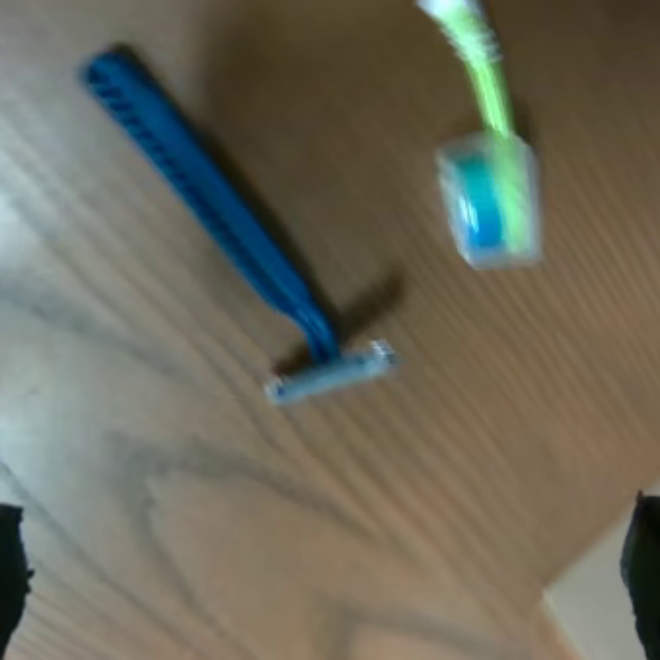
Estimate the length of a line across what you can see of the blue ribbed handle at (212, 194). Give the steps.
Actual span ≈ 10.8 cm
Endpoints: (98, 56), (340, 349)
Apparent span = sqrt((340 - 98)^2 + (349 - 56)^2) = 380 px
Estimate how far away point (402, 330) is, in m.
0.21
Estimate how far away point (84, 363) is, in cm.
19.2
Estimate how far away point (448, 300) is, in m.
0.21
